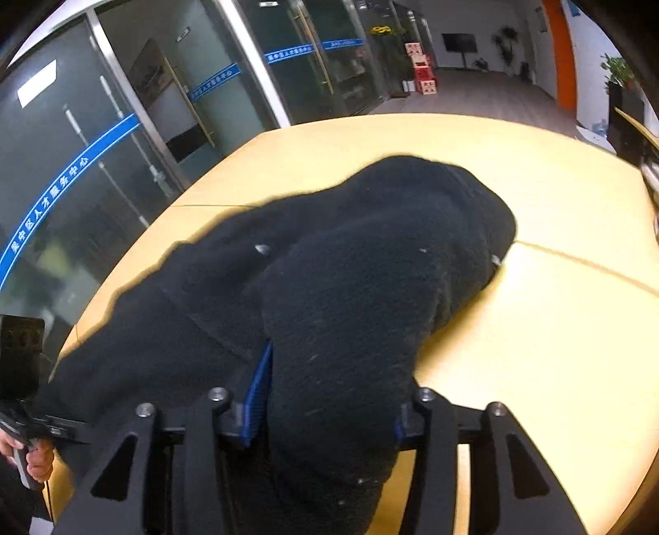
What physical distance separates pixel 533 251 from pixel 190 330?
279 mm

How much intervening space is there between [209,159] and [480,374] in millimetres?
2850

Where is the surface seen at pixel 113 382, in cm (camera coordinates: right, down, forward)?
(-14.0, 6.9, 11.9)

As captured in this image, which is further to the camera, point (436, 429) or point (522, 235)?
point (522, 235)

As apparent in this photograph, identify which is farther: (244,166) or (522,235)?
(244,166)

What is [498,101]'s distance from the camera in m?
2.273

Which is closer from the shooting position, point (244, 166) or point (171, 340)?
point (171, 340)

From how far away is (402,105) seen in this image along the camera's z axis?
2.867 meters

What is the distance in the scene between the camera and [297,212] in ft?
0.595

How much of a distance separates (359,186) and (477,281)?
0.104 metres

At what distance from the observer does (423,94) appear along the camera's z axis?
3.132 meters

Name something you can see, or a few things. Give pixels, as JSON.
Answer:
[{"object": "table", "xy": [555, 329]}]

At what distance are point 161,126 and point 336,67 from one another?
2.155m

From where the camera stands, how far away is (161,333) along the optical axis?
13.8cm

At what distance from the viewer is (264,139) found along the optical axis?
2.166 ft

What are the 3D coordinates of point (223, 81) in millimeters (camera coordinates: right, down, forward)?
(-809, -1700, 1542)

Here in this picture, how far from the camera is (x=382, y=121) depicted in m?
0.459

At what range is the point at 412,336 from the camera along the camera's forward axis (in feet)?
0.321
